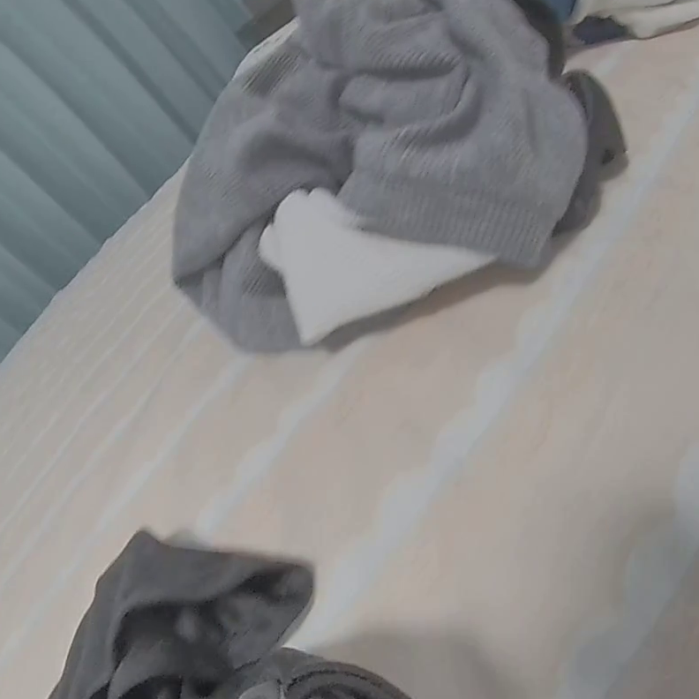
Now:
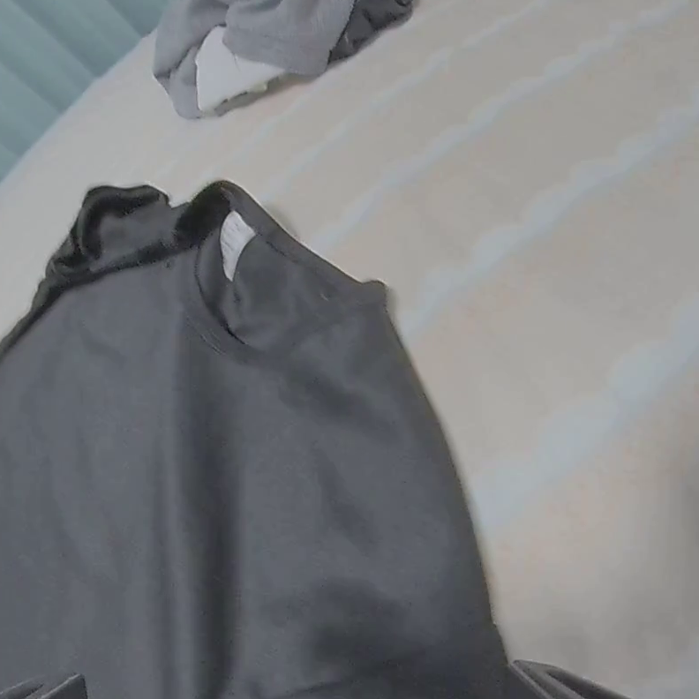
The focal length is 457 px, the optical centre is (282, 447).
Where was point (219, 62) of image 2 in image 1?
[335, 250]
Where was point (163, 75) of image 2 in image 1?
[190, 279]
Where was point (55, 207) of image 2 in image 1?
[32, 491]
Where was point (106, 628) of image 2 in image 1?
out of view
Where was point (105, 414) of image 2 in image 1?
out of view
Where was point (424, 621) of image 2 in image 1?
out of view
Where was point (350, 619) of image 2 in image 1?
out of view
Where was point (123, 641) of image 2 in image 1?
out of view
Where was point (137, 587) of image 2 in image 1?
out of view
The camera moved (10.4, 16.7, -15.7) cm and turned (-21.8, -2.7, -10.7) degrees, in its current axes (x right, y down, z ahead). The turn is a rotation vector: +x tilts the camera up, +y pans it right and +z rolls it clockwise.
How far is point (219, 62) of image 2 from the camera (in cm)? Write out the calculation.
Same point in image 1: (335, 250)
Lens distortion: too large to triangulate
Depth by eye ≈ 30.5 cm
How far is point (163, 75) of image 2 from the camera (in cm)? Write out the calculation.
Same point in image 1: (190, 279)
Lens distortion: too large to triangulate
Depth by eye ≈ 38.4 cm
